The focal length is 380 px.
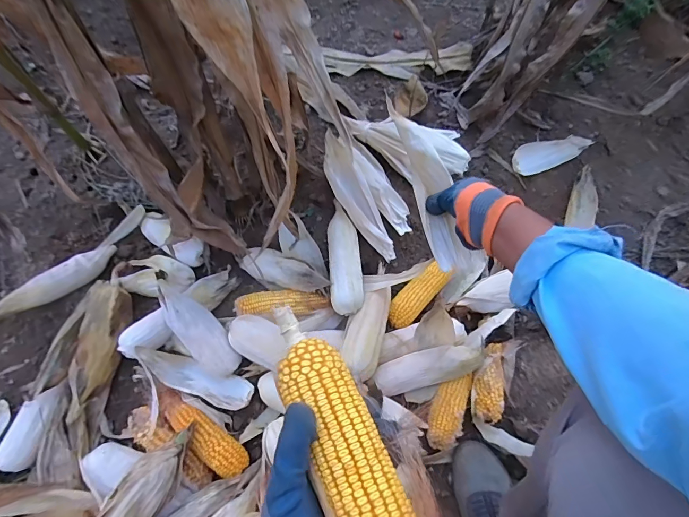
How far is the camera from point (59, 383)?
62.4 cm

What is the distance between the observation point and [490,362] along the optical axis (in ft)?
2.185

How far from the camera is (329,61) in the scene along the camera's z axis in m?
0.954

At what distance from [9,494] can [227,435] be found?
0.309 meters

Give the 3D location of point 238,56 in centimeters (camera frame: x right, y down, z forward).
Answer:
(-8.1, -15.5, 29.4)

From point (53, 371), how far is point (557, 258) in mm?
746

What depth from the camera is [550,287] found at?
32.9cm

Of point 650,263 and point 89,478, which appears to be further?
point 650,263

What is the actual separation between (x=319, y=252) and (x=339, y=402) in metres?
0.464

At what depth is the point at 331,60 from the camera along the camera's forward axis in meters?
0.955

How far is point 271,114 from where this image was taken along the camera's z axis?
2.800 ft

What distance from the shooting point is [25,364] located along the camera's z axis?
0.694 metres

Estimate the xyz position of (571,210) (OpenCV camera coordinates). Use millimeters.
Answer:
(483, -102, 814)

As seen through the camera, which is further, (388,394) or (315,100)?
(315,100)

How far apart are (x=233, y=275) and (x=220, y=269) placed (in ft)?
0.100

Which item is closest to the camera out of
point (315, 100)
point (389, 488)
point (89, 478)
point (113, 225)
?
point (389, 488)

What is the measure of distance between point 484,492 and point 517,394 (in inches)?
7.13

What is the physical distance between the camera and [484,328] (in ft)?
2.284

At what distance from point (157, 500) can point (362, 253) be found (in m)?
0.509

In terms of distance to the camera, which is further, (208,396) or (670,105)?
(670,105)

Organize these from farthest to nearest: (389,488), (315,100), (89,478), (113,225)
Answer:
1. (315,100)
2. (113,225)
3. (89,478)
4. (389,488)

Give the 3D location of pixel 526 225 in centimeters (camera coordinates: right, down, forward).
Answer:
(17.5, -3.2, 36.6)

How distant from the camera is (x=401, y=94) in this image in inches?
29.55
